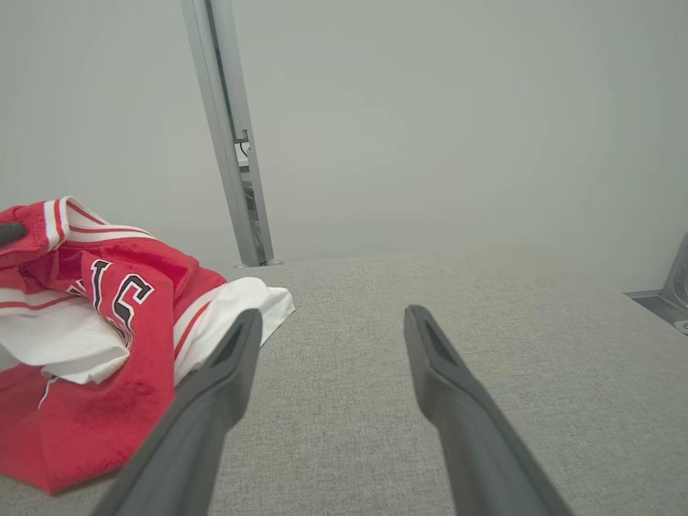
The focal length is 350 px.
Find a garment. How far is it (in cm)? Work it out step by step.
Pixel: (87, 292)
Edges: (41, 487), (149, 234)
Size in pixels = sqrt((149 - 41)**2 + (487 - 234)**2) = 275 px
Actual size ~ 18.1 cm
Distance = focal length * actual size / size in pixels = 350 * 18.1 / 275 = 23.0 cm
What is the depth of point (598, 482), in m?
0.180
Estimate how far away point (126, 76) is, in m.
0.566
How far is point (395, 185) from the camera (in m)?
0.670
